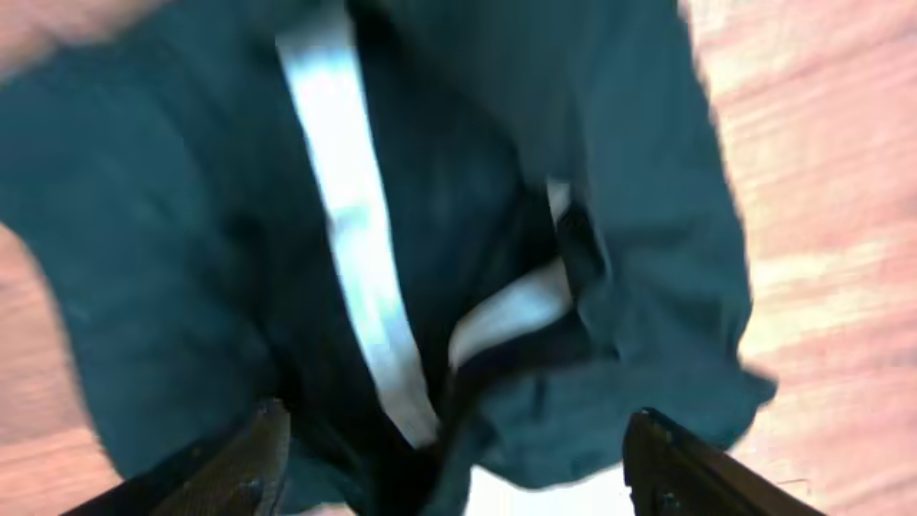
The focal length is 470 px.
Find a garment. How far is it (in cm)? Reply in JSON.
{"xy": [166, 294], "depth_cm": 23.4}
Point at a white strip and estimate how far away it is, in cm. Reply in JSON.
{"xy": [320, 59], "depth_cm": 21.3}
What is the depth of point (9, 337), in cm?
24.0
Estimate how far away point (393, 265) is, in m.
0.23
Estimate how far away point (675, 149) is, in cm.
22.1
